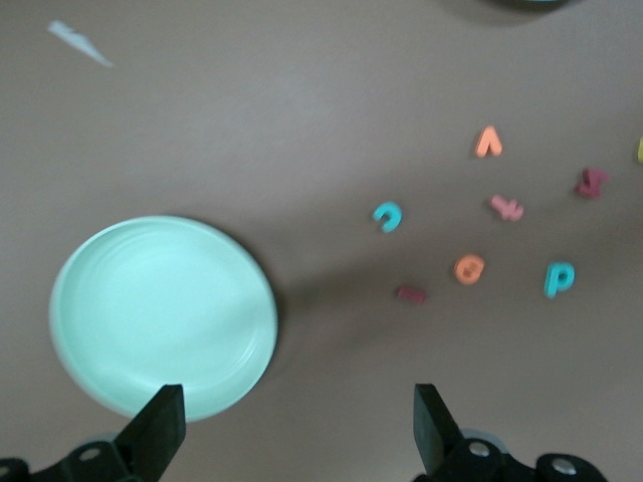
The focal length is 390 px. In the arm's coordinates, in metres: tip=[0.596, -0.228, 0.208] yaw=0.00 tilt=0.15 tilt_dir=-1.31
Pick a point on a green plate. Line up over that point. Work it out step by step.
Green plate: at (161, 316)
Where the gripper would land: (304, 259)
Gap right in the image ≈ -0.137 m
Gap up in the image ≈ -0.049 m
Image right, in the arm's axes = (cos(yaw), sin(yaw)) = (cos(0.00), sin(0.00)) = (1.000, 0.000)
Image up, in the arm's axes = (-sin(yaw), cos(yaw)) = (0.000, 1.000)
Move = gap right × image right + gap up × image up = -0.137 × (1.000, 0.000) + (-0.049) × (0.000, 1.000) = (-0.137, -0.049) m
New position = tip + move = (0.596, -0.228) + (-0.137, -0.049) = (0.459, -0.277) m
Distance to move = √((-0.137)² + (-0.049)²) = 0.145 m
Already lined up (within 0.02 m)? 0.145 ≥ 0.02, so no
